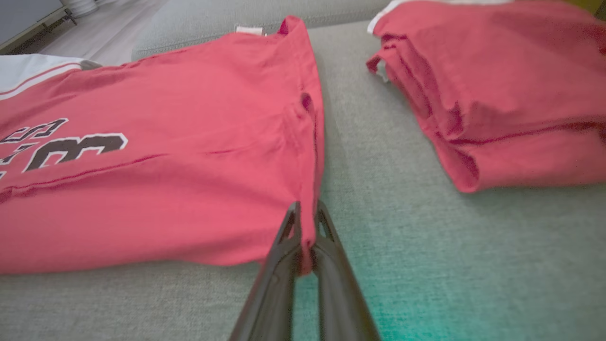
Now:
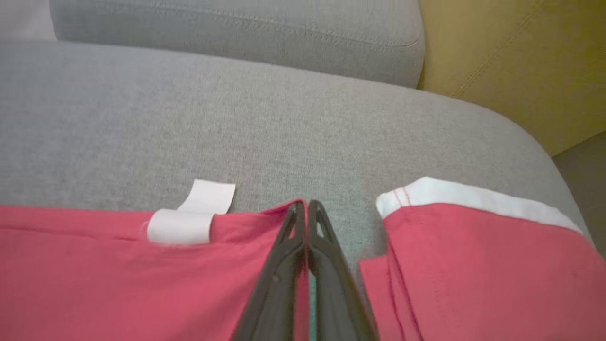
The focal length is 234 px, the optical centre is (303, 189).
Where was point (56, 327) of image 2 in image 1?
[177, 112]
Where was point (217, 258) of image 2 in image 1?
[267, 76]
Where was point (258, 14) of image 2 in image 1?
[269, 20]
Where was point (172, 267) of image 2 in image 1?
[241, 84]
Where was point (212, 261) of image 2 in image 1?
[265, 77]
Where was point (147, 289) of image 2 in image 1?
[228, 90]
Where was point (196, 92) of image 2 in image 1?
hidden
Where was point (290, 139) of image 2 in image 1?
hidden
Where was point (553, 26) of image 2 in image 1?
out of view
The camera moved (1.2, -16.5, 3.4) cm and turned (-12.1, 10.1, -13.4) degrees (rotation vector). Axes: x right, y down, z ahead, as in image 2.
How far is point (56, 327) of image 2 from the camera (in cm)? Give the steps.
In image 1: (177, 112)
Lens distortion: too large to triangulate
Estimated depth ≈ 9.3 cm
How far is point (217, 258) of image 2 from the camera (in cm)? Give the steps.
In image 1: (267, 76)
Lens distortion: small
Without the rotation = (267, 76) rotated by (12.1, -10.1, 13.4) degrees = (254, -11)
Shift in y = -11 - 258 = -269 px
Pixels from centre = -11 - 189 = -200 px
Depth = (focal length * move down - pixels from centre * move ahead) / shift = (234 * (-16.5) - (-200) * 3.4) / (-269) = (-3861 - (-680)) / (-269) = -3181 / (-269) = 11.8 cm
